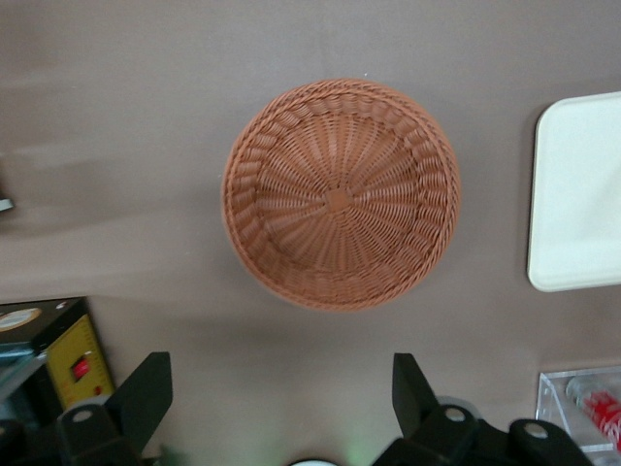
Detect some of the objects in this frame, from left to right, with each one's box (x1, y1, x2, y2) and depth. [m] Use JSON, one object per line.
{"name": "black and yellow box", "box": [0, 297, 114, 428], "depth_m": 0.486}
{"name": "round wicker basket", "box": [222, 79, 460, 311], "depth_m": 0.504}
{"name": "white plastic tray", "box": [528, 92, 621, 291], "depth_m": 0.531}
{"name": "clear plastic container", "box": [536, 366, 621, 466], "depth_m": 0.617}
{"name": "red labeled bottle", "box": [566, 376, 621, 450], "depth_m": 0.548}

